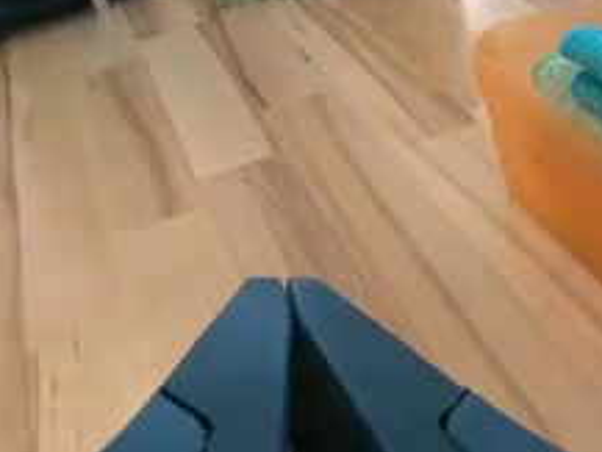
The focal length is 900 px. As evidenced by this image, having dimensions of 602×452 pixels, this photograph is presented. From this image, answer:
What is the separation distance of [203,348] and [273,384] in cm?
1.0

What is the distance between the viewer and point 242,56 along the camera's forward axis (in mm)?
572

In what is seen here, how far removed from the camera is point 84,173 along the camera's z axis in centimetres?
48.6

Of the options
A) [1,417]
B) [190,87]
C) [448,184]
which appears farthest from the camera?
[190,87]

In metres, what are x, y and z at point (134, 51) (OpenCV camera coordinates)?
(-0.116, -0.121, 0.612)

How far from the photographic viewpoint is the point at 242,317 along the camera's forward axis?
0.094 m

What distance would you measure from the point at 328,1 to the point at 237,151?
0.196 meters

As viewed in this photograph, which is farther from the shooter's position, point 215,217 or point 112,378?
point 215,217

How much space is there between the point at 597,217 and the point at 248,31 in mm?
335

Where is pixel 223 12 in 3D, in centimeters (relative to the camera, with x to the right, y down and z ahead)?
(-5.7, -15.5, 64.4)

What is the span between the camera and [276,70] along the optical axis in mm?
544

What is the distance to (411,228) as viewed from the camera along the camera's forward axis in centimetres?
39.3

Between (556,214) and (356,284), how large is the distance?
82 mm

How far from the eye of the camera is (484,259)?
369mm

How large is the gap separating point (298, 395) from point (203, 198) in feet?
1.173

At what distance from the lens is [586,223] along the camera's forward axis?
34.2cm

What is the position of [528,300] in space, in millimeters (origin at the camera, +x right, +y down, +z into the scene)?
(83, 27, 346)

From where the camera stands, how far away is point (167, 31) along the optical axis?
2.085 feet

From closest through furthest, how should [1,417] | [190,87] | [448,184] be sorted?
[1,417], [448,184], [190,87]

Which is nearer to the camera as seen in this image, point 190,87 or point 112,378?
point 112,378

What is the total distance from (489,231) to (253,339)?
305 millimetres

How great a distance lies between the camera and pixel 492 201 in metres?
0.399
